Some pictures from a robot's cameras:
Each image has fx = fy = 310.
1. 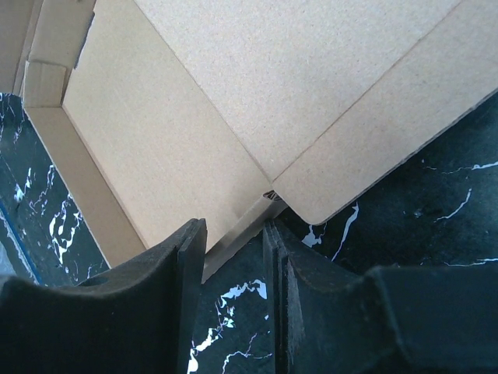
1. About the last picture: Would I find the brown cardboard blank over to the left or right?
left
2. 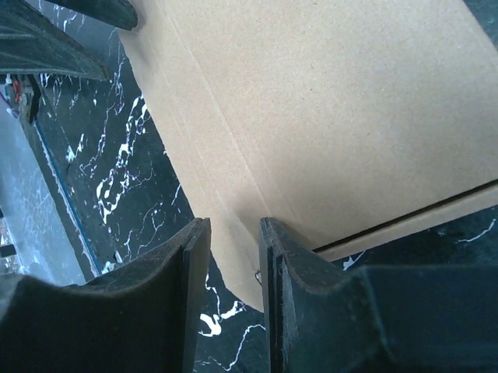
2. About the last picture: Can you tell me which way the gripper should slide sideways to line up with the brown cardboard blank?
right
